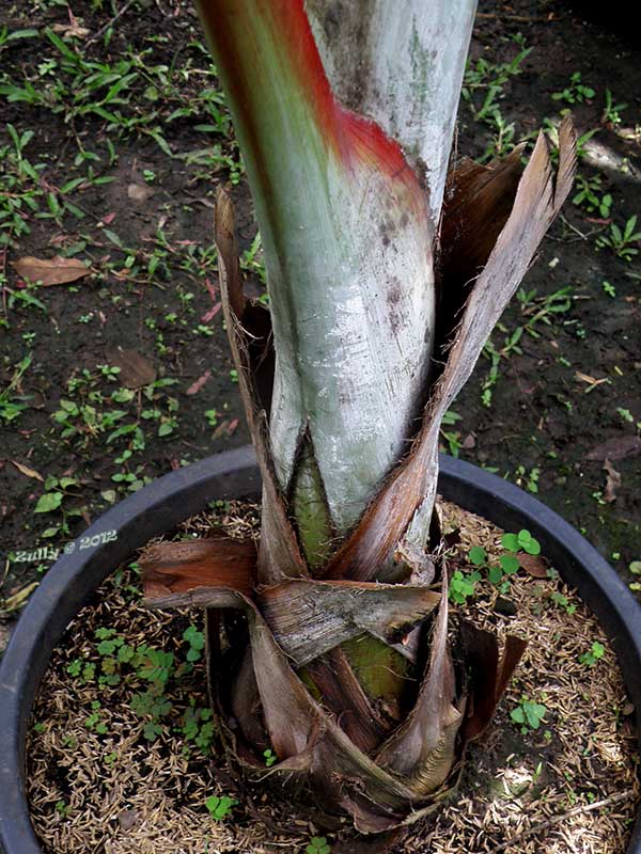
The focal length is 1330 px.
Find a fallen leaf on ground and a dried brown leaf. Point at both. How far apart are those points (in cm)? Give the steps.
Fallen leaf on ground: pixel (50, 269), depth ≈ 141.1 cm
Dried brown leaf: pixel (462, 360), depth ≈ 68.6 cm
Offset in the image plane ≈ 38.4 cm
Depth offset = 141.1 − 68.6 = 72.5 cm
Distance = √(offset in the image plane² + depth offset²) = √(38.4² + 72.5²) = 82.0 cm
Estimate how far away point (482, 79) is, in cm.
169.0
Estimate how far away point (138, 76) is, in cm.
159.6
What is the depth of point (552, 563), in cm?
100.8
